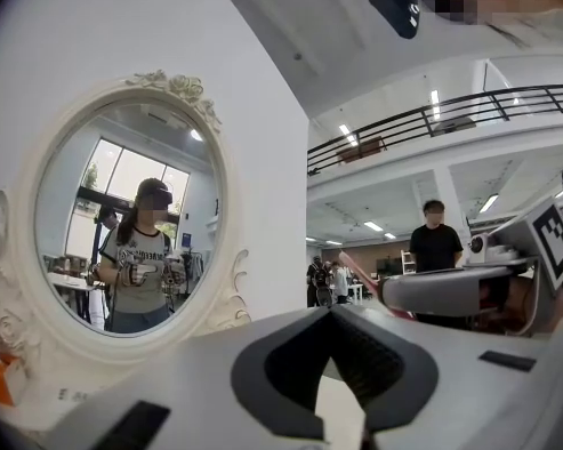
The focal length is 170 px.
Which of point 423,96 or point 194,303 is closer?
point 194,303

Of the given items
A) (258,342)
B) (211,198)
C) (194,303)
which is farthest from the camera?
(211,198)

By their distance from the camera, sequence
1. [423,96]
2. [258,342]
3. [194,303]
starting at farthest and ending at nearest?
[423,96] → [194,303] → [258,342]

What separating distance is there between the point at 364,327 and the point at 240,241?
1.491 feet

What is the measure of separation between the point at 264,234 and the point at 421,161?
2.068 meters

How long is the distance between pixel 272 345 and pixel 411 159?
232.9 centimetres

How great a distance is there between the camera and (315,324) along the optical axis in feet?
0.279

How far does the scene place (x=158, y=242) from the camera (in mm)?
375

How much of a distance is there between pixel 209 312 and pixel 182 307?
64mm

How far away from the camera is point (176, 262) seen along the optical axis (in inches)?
15.37

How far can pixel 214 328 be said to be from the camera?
1.272 feet

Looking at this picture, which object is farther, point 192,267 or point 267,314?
point 267,314

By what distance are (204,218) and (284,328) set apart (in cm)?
43.6

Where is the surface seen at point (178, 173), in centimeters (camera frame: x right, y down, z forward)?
(-27.4, -13.4, 43.0)

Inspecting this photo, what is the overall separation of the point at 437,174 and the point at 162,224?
2.346 meters

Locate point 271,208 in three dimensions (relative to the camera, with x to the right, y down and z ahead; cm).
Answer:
(-3.7, -5.8, 61.6)

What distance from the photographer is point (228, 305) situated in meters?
0.432

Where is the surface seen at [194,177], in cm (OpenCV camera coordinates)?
(-23.8, -12.6, 45.4)

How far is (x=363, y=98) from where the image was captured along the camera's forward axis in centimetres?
200.6

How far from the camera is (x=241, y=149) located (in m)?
0.542

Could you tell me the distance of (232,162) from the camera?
50.2cm

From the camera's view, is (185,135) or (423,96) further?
(423,96)

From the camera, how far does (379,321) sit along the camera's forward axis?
0.071 m
